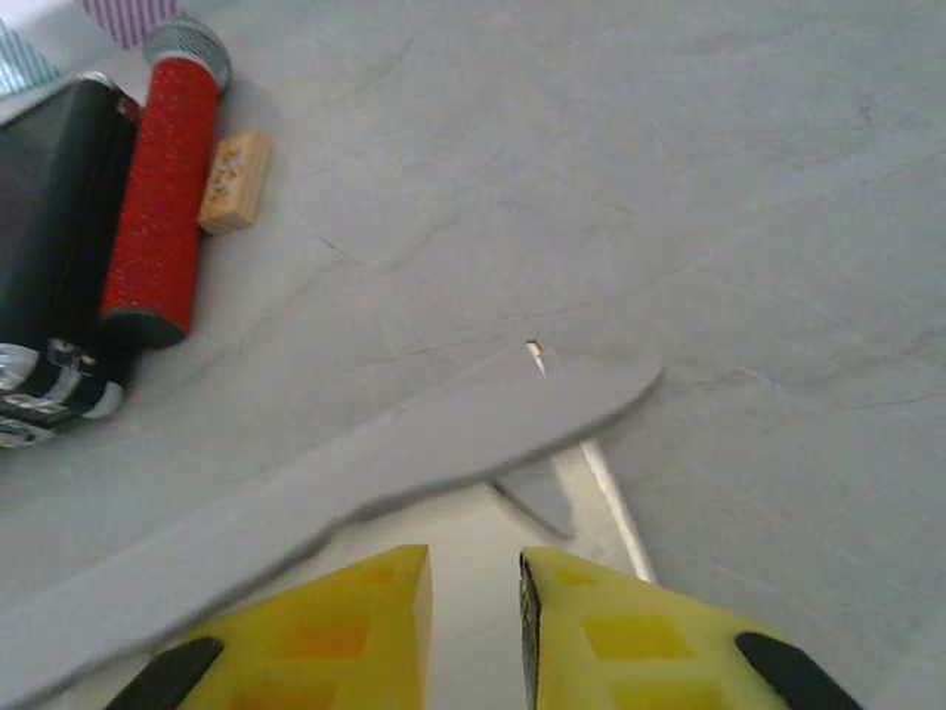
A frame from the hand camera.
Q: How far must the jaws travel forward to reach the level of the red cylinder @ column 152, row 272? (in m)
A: 0.206 metres
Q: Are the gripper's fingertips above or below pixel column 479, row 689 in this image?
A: Above
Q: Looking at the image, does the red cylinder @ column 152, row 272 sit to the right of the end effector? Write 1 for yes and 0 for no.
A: 0
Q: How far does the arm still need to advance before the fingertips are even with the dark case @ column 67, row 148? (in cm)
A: 25.6 centimetres
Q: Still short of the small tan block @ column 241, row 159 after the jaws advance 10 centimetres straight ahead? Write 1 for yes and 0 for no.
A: 1
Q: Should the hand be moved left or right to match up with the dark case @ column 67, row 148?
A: Left
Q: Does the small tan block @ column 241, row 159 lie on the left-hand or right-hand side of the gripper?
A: Left
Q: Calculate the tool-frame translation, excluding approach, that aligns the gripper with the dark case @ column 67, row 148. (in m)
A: 0.216 metres left, 0.037 metres up
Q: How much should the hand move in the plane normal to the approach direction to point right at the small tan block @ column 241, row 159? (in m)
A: 0.130 metres left, 0.029 metres up
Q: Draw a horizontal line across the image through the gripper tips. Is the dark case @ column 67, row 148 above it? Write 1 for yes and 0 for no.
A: 1
